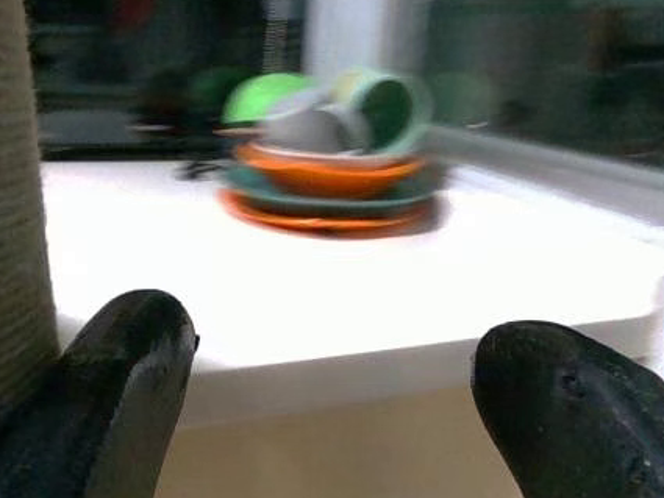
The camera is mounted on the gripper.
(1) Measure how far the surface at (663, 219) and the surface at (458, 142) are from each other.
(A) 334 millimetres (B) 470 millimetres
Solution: A
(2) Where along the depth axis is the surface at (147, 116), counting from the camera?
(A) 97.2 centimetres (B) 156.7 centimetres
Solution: A
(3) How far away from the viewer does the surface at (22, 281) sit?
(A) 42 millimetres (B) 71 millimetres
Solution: B
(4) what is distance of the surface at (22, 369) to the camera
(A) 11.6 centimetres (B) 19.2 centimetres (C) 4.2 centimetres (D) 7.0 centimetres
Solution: D
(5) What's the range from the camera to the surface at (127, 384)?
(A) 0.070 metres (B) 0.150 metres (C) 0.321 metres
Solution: A
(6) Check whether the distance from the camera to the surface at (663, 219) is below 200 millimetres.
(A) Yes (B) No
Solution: B
